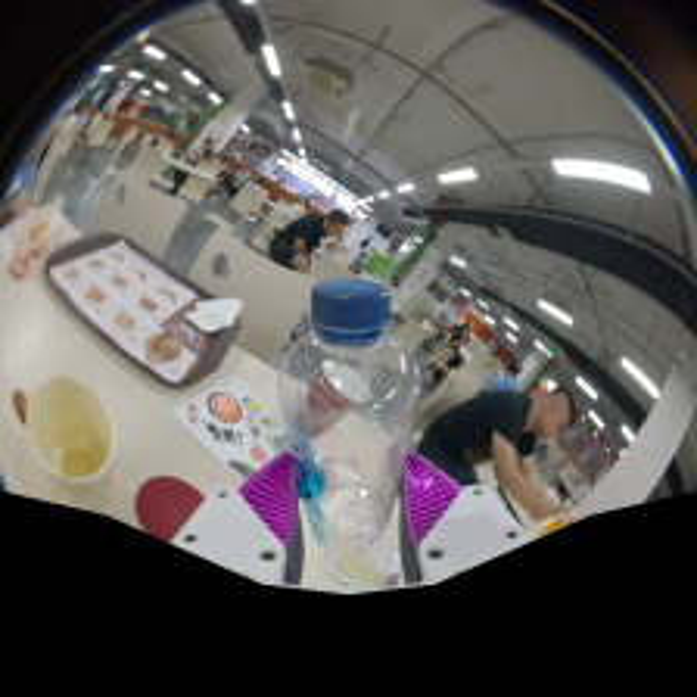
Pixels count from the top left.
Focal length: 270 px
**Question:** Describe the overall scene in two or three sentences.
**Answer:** A gripper with purple ribbed fingers is at a clear bottle with a blue cap, over a pale table in a large canteen-like room. A dark-rimmed tray with a printed liner, a cup and a printed sheet are on the table to the left. People in dark shirts are visible in the background, under a grey ceiling with strip lights.

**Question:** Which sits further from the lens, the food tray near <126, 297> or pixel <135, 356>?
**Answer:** the food tray near <126, 297>

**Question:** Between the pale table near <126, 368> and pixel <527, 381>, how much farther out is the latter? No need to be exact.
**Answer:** approx. 589cm

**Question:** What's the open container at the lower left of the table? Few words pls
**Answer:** A pale cup

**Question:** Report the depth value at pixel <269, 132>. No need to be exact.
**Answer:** approx. 534cm

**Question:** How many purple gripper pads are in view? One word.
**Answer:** Two

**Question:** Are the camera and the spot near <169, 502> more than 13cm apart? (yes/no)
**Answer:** yes

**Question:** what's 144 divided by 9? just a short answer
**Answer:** 16

